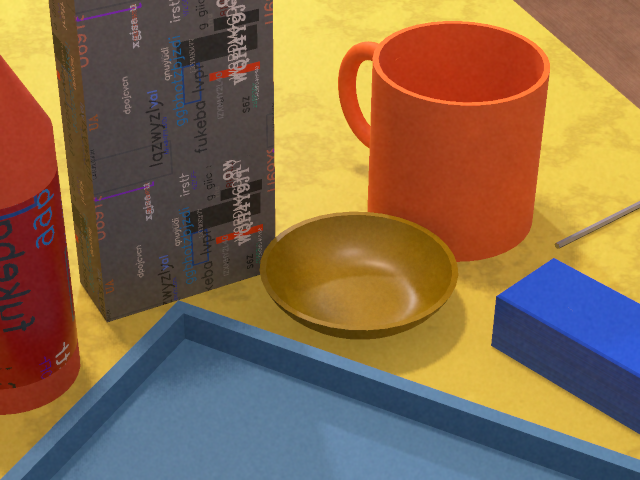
> What distance separates the bowl @ (x=358, y=274) from the mug @ (x=450, y=144) in cm? No need to be exact. Number only.
8
> What distance separates the spot at pixel (x=99, y=439) from the spot at pixel (x=288, y=475) in cm? No need to be exact. Number only.
8
> What distance separates the spot at pixel (x=367, y=32) from the spot at pixel (x=295, y=430) in cm? No need to be exact. Number only.
38
> What distance separates the spot at pixel (x=194, y=119) from the spot at pixel (x=54, y=124) in cm? No need to be exact. Number only.
21
